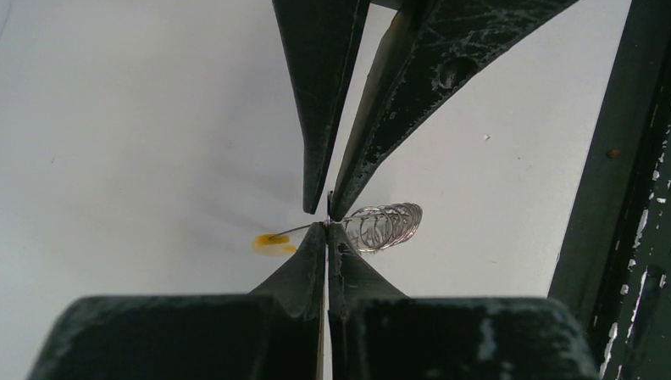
Say the depth of pixel (518,277).
1. 102.5 centimetres
2. 26.6 centimetres
3. 52.2 centimetres
Answer: 2
Say the depth of pixel (528,331).
1. 5.7 centimetres
2. 3.2 centimetres
3. 1.8 centimetres
Answer: 2
Say the depth of pixel (216,210).
1. 52.4 centimetres
2. 34.9 centimetres
Answer: 2
Say the depth of pixel (551,45).
1. 28.2 centimetres
2. 15.2 centimetres
3. 8.1 centimetres
4. 4.4 centimetres
Answer: 1
Say the depth of pixel (189,292).
1. 34.5 centimetres
2. 18.3 centimetres
Answer: 1
